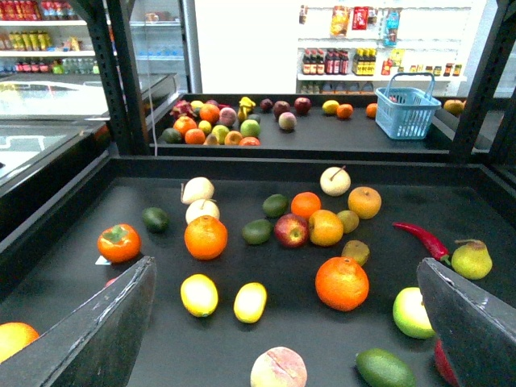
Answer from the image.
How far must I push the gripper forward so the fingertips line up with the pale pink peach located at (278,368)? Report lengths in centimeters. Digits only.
20.4
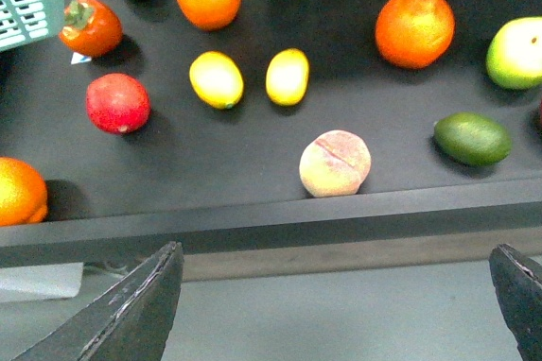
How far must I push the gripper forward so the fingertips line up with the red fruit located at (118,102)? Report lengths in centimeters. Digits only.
36.1
